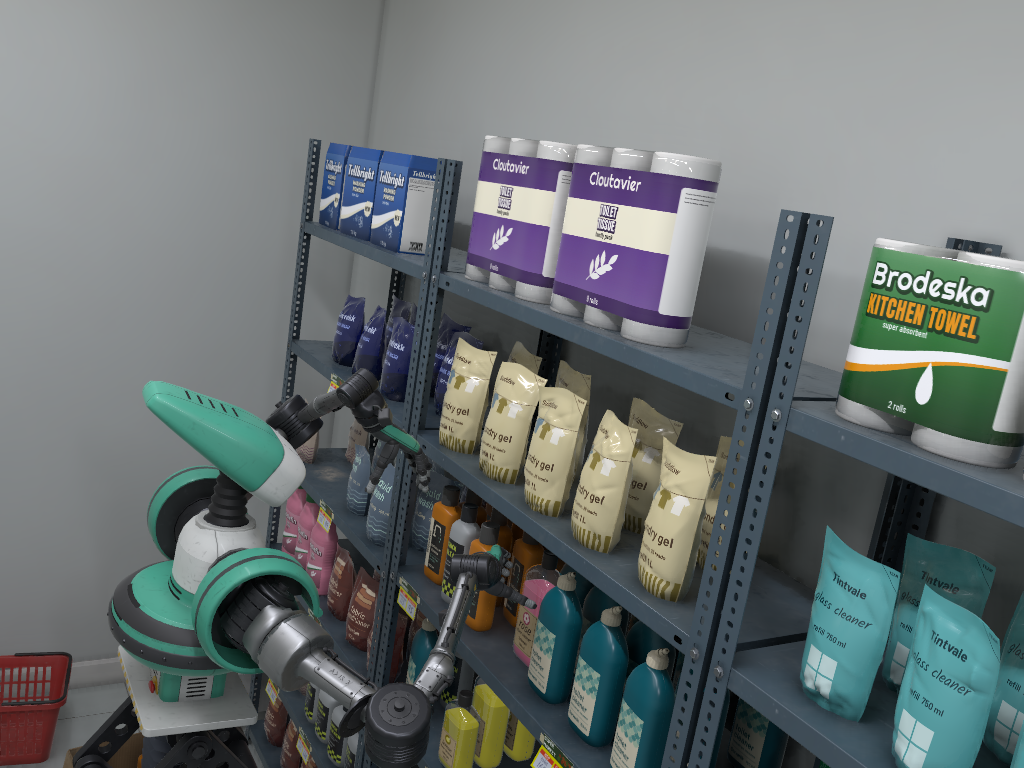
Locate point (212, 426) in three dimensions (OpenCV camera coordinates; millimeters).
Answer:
(-482, 68, 1525)

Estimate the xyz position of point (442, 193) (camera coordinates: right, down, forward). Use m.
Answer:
(-0.150, -0.412, 2.051)

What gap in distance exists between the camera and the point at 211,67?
3.04 m

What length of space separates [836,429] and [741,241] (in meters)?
0.72

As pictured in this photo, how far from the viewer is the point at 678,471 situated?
145.7cm

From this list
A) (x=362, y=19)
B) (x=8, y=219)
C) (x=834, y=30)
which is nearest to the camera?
(x=834, y=30)

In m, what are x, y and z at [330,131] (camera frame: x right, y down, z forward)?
(-0.629, -0.876, 3.288)

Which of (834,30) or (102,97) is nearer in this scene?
(834,30)

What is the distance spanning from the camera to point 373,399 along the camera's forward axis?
179.0 centimetres

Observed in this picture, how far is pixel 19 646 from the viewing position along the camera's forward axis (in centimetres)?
322.3

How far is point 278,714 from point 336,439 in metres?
0.99

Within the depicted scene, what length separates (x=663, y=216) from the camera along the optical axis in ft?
4.82

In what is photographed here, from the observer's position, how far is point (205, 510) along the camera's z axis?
173.8cm

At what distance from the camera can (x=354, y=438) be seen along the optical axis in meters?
2.93

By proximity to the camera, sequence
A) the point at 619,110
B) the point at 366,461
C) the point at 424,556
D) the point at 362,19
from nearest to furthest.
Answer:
the point at 619,110 → the point at 424,556 → the point at 366,461 → the point at 362,19

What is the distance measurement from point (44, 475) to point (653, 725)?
2.42 metres

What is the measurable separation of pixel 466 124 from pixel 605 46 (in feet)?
2.18

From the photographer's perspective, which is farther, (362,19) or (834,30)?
(362,19)

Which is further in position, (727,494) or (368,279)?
(368,279)

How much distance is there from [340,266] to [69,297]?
90.4 centimetres

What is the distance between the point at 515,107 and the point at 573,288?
1010 mm

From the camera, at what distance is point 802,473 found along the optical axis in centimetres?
164.6

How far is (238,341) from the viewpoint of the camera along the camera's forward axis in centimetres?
332.2
